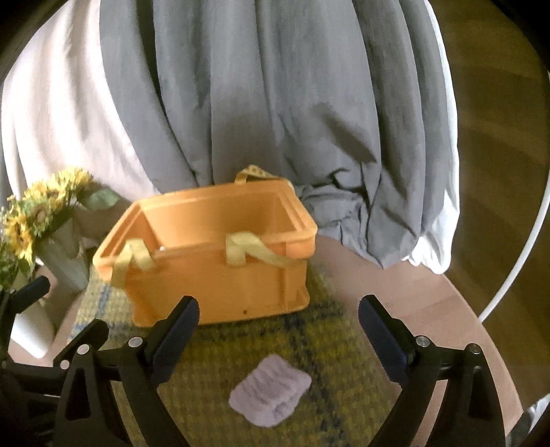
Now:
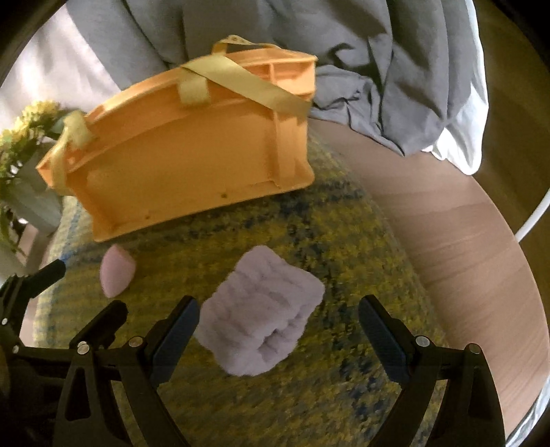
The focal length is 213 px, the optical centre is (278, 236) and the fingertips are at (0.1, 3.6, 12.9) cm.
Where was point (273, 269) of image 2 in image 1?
[282, 370]
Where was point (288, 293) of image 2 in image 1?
[290, 384]
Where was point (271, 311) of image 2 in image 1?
[280, 391]
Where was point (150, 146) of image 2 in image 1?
[197, 278]
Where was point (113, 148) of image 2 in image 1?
[167, 274]
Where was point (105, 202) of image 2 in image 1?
[151, 301]
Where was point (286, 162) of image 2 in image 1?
[290, 292]
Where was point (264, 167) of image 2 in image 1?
[274, 295]
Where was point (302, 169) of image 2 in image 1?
[301, 297]
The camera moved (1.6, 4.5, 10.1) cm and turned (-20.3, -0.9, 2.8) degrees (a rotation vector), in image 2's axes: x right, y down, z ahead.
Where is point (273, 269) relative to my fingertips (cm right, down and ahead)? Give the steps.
Match in image 1: (282, 370)
Lens distortion: too large to triangulate
Estimated depth ≈ 13.0 cm
Right of the camera = (x − centre x) × depth / focal length = (273 − 278) × 13.0 / 213 = -0.3 cm
Down from the camera = (y − centre y) × depth / focal length = (269 − 236) × 13.0 / 213 = 2.0 cm
Offset = (right, down, depth) − fingertips = (-0.3, 2.0, 13.0) − (0.1, 3.6, 12.9) = (-0.4, -1.6, 0.1) cm
Would closing now pinch that exact spot? maybe
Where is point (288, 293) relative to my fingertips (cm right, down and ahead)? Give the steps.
Match in image 1: (290, 384)
Lens distortion: too large to triangulate
Estimated depth ≈ 11.8 cm
Right of the camera = (x − centre x) × depth / focal length = (288 − 278) × 11.8 / 213 = 0.6 cm
Down from the camera = (y − centre y) × depth / focal length = (293 − 236) × 11.8 / 213 = 3.2 cm
Offset = (right, down, depth) − fingertips = (0.6, 3.2, 11.8) − (0.1, 3.6, 12.9) = (0.5, -0.4, -1.1) cm
Would closing now pinch that exact spot? yes
